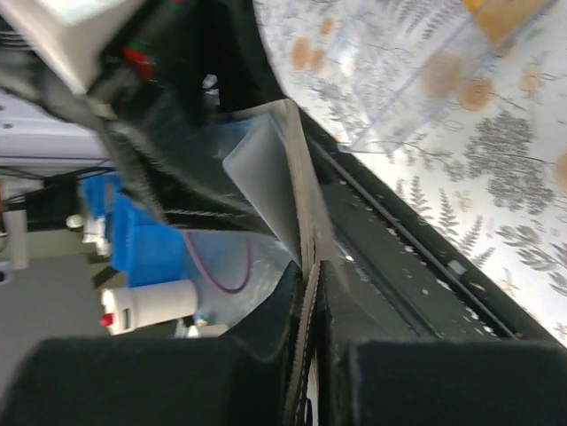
<question>Depth to point (77, 68), please. (Unit: inches) Return JSON.</question>
<answer>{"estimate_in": 5.3}</answer>
<question>What's the distance to point (342, 295) from the camera position? (Unit: inches) Return JSON.</question>
<answer>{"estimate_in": 3.9}</answer>
<question>Depth estimate for point (182, 216), please. (Unit: inches) Return JSON.</question>
<answer>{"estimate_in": 8.4}</answer>
<question>From where this photo was taken, how far away is point (414, 205)? (Unit: inches) Return JSON.</question>
<answer>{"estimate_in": 14.2}</answer>
<question>How far from the camera would you say point (9, 186) is? (Unit: inches) Return JSON.</question>
<answer>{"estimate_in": 30.3}</answer>
<question>Is point (381, 169) in front of point (250, 27), as seen from the camera? Return JSON.</question>
<answer>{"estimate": false}</answer>
